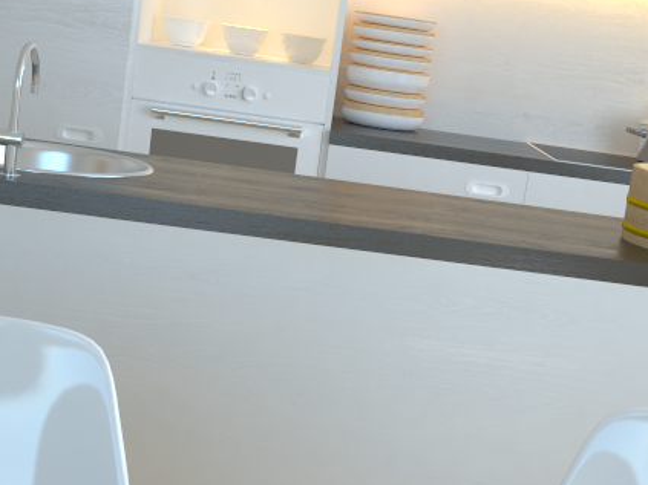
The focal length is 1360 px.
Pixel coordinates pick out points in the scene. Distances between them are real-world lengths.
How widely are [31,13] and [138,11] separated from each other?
0.98 ft

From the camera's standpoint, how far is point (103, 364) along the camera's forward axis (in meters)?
1.53

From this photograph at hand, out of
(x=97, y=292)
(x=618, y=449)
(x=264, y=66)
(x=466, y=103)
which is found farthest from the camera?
(x=466, y=103)

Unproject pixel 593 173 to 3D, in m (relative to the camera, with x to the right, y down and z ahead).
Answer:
(0.81, -0.21, 4.01)

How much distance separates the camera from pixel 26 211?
7.25ft

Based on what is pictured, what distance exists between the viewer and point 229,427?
227cm

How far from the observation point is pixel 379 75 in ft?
14.0

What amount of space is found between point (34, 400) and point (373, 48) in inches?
114

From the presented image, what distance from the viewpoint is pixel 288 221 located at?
221 centimetres

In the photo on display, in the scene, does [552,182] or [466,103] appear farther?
[466,103]

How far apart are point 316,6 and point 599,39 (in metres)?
0.96

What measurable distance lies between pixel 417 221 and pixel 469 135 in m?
2.26

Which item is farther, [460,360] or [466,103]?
[466,103]

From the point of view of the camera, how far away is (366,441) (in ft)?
7.47

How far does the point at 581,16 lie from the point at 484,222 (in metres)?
2.25

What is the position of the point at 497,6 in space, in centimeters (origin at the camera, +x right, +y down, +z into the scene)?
(58, -79, 451)

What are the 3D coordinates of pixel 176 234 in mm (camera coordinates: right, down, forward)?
(-235, -12, 2217)

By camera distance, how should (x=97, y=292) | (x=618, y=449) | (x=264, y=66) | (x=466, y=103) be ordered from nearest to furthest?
(x=618, y=449) < (x=97, y=292) < (x=264, y=66) < (x=466, y=103)

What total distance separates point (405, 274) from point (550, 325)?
0.85ft

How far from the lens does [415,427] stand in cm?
227

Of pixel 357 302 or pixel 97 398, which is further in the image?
pixel 357 302

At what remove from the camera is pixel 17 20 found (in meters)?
3.94

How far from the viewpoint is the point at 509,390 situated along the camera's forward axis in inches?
89.1
